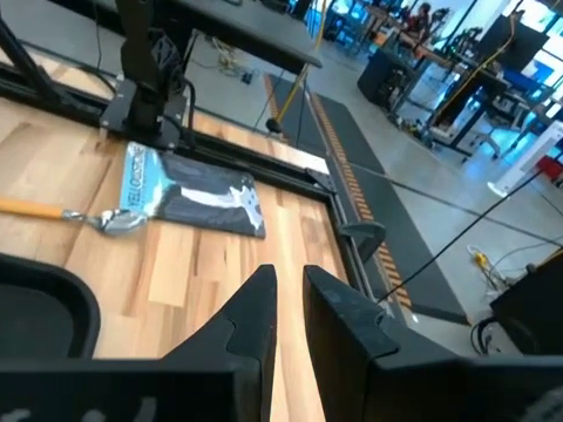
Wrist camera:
* **depth at the surface at column 496, row 386:** 0.04 m
* **Distance (the surface at column 373, row 67, the surface at column 317, row 319):** 5.36 m
* **the surface at column 443, row 49 camera depth:** 4.46 m
